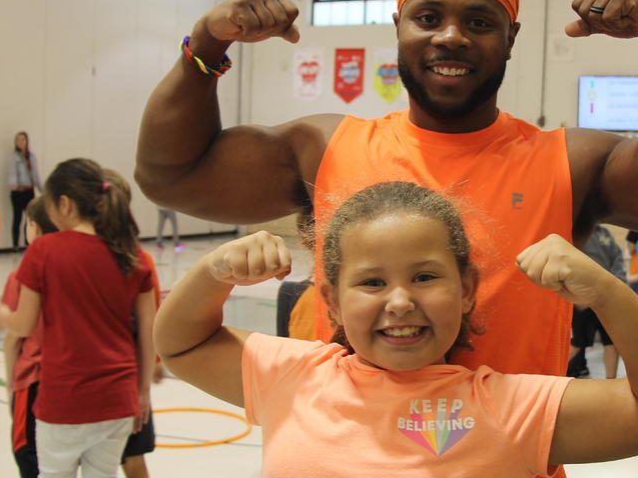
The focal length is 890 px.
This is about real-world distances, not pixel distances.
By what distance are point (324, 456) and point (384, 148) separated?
563mm

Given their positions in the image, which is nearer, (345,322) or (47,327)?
(345,322)

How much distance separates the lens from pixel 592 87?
540 inches

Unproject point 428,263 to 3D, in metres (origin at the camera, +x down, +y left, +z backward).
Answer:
(0.04, -0.16, -1.31)

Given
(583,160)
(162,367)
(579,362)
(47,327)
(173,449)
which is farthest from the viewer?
(579,362)

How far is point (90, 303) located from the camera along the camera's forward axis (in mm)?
3217

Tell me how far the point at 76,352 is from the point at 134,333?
30cm

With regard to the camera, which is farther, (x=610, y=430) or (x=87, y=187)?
(x=87, y=187)

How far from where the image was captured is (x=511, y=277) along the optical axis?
1450 mm

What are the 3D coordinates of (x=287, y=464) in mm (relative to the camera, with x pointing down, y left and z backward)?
(344, 46, -1363)

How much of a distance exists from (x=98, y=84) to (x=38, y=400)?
12.4 metres

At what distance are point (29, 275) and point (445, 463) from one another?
225 cm

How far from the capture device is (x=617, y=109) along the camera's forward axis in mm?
13492

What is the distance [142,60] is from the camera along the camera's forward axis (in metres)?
15.6

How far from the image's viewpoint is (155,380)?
359cm

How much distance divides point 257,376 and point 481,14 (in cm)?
72

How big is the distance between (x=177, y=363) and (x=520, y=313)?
0.58m

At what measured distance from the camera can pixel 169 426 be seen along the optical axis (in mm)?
5294

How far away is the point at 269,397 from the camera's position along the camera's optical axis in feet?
4.76

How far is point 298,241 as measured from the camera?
1706mm

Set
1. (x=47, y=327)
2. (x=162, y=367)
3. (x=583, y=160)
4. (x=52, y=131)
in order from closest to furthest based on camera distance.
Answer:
(x=583, y=160)
(x=47, y=327)
(x=162, y=367)
(x=52, y=131)

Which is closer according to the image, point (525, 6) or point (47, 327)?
point (47, 327)

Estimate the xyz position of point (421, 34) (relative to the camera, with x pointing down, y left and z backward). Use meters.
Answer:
(-0.35, -0.18, -1.51)
